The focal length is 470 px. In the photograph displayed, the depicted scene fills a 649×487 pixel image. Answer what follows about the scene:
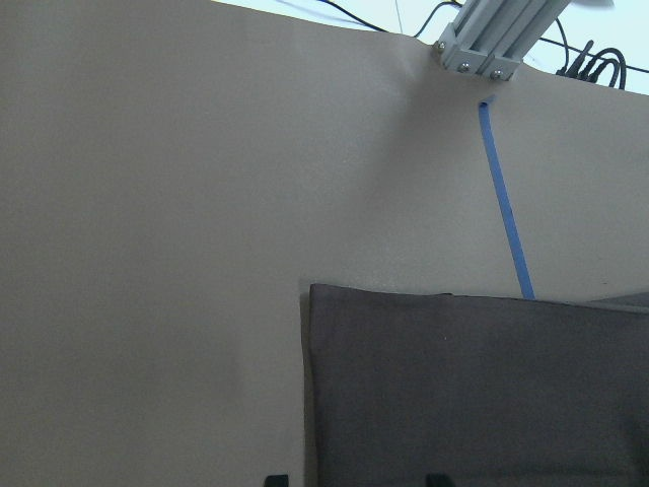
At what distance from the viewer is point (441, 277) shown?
12.38 inches

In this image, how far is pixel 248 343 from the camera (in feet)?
0.846

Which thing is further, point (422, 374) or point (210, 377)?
point (422, 374)

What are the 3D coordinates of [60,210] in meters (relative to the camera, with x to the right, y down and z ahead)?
(-0.146, -0.020, 0.259)

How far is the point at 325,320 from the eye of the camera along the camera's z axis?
0.275 meters

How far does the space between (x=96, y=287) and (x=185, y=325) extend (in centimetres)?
5.0

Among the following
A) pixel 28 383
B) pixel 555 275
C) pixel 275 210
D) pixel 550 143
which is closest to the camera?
pixel 28 383

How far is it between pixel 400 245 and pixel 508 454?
0.460ft

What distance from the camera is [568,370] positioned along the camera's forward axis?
12.19 inches

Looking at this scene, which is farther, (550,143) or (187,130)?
(550,143)

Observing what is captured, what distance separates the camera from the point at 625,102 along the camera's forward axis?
46.9cm

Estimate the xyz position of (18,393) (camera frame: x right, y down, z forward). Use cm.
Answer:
(-14.2, 6.8, 21.7)

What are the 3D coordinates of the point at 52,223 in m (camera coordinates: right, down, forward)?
(-0.148, -0.012, 0.255)

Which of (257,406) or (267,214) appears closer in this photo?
(257,406)

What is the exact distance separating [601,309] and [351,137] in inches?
8.65

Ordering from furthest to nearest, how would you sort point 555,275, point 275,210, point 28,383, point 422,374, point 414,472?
1. point 555,275
2. point 275,210
3. point 422,374
4. point 414,472
5. point 28,383

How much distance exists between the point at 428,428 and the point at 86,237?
217 mm

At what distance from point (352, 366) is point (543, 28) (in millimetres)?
301

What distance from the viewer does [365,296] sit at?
29.0 cm

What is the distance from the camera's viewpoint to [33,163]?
0.873 feet

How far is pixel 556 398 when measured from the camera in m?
0.299

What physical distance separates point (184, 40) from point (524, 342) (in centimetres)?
31.4

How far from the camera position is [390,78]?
0.382m
